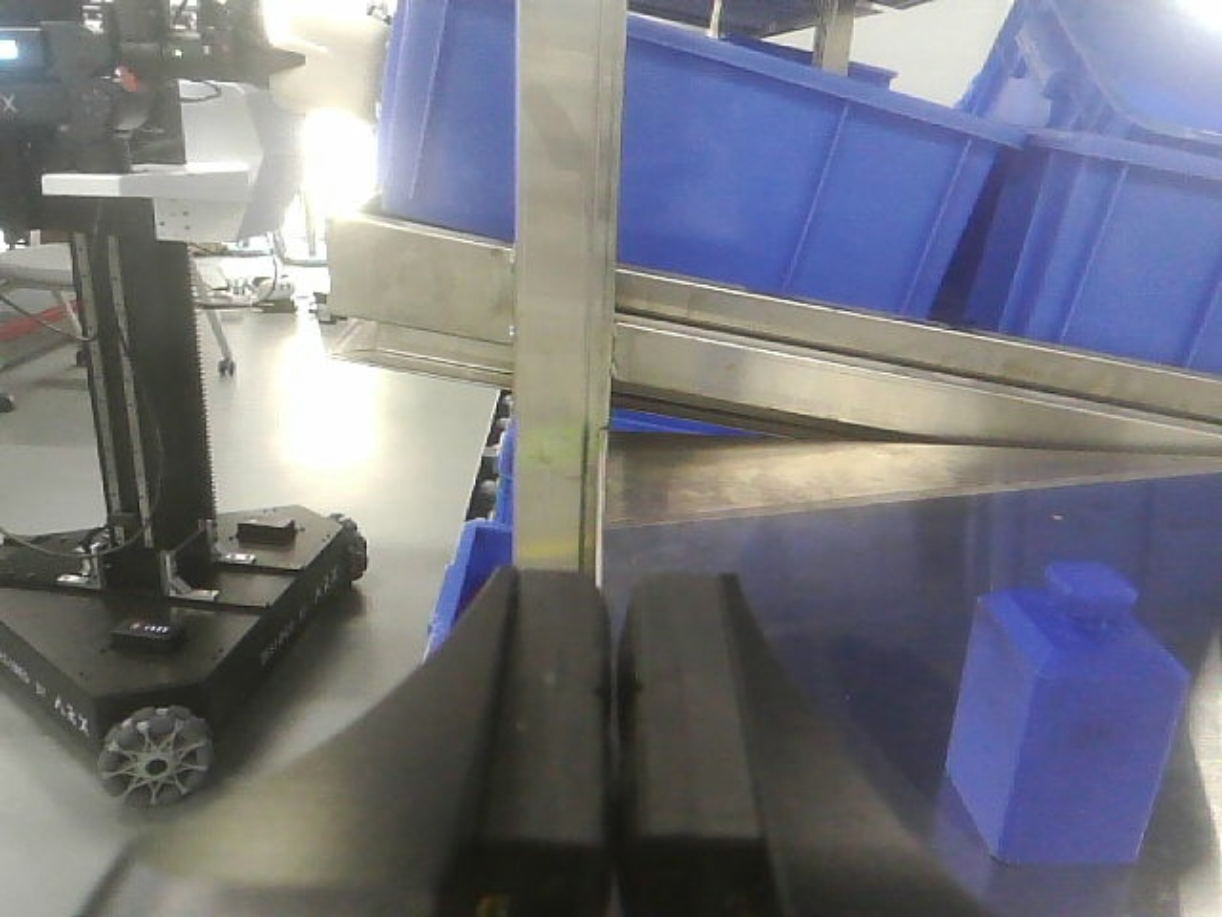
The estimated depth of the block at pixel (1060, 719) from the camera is 26.5cm.
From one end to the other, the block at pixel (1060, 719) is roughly 9.0cm.
